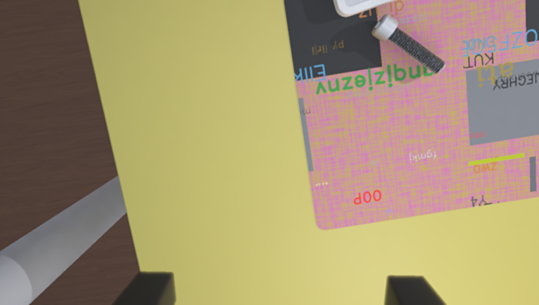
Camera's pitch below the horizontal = 79°
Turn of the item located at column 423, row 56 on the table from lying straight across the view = 33°
